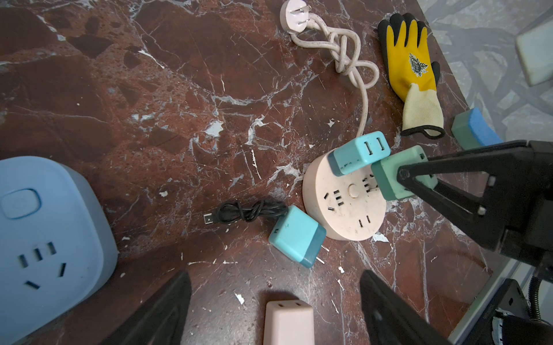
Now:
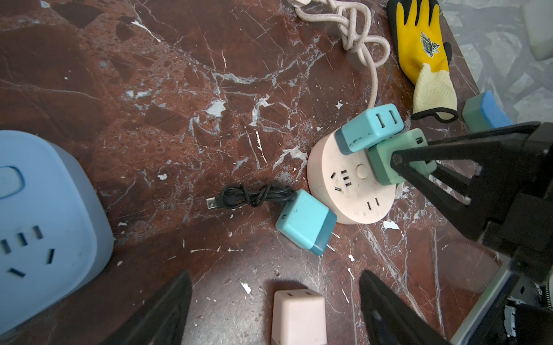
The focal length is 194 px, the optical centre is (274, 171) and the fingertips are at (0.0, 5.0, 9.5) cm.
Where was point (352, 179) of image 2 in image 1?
[344, 198]
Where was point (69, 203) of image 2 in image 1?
[80, 221]
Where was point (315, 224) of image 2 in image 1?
[305, 238]
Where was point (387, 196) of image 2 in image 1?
[378, 214]
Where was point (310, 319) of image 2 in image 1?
[299, 329]
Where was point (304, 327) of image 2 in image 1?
[293, 337]
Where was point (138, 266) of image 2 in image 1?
[139, 277]
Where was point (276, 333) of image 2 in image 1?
[267, 342]
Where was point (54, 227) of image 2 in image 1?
[66, 243]
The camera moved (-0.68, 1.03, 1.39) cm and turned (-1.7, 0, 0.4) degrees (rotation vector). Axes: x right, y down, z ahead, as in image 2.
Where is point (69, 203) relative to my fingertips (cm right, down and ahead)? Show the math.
Same point in image 1: (80, 221)
Lens distortion: small, but non-square pixels can throw off triangulation
Depth by eye ≈ 11.4 cm
Right of the camera ≈ -12.1 cm
Down from the camera ≈ 1.7 cm
From the fingertips = (right, down, depth) − fingertips = (-12.1, 1.7, 11.4) − (0.0, 5.0, 9.5) = (-12.1, -3.3, 1.9) cm
Is that point where the fingertips would close? no
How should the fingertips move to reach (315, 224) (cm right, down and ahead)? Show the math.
Same point in image 1: (305, 238)
Lens distortion: small
Corrected for the turn = (305, 238) rotated by (1.7, 0, -0.4) degrees = (305, 231)
Shift in x = 305 − 315 = -10 px
Pixels from centre = 305 − 274 = 31 px
Depth = (focal length × move right − pixels from centre × move ahead) / shift = (194 × (-0.68) − 31 × 1.39) / (-10) = (-131.92 − 43.09) / (-10) = -175.01 / (-10) = 17.5 cm
Right of the camera ≈ 3.7 cm
Down from the camera ≈ 4.4 cm
From the fingertips = (right, down, depth) − fingertips = (3.7, 4.4, 17.5) − (0.0, 5.0, 9.5) = (3.7, -0.6, 8.0) cm
Is that point where the fingertips would close? no
